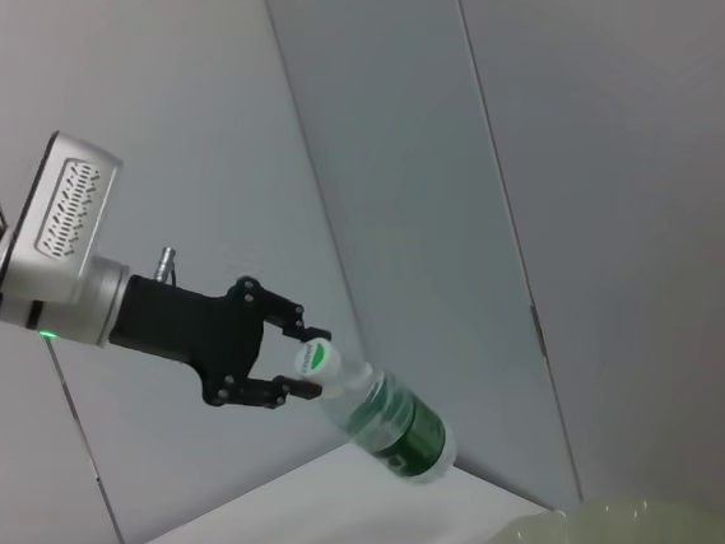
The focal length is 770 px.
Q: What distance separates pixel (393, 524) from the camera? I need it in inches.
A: ~31.0 in
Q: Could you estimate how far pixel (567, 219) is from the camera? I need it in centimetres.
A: ~57.8 cm
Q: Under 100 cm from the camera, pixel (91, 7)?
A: yes
